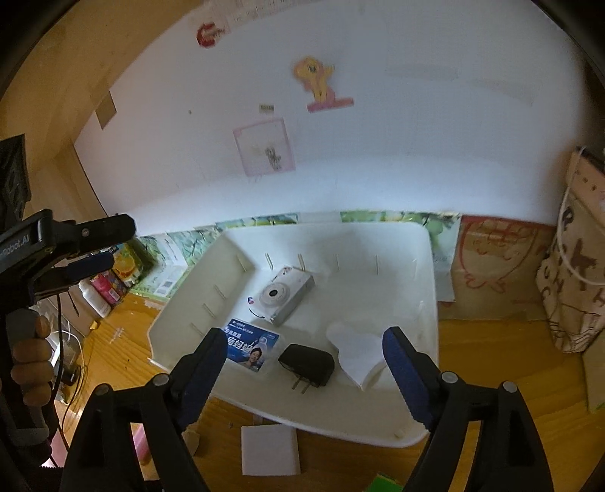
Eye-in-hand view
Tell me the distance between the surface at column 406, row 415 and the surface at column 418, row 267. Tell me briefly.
Around 183 millimetres.
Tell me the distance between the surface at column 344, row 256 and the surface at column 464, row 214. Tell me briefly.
Around 177 millimetres.
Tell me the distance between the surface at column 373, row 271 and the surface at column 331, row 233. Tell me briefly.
Around 84 millimetres.
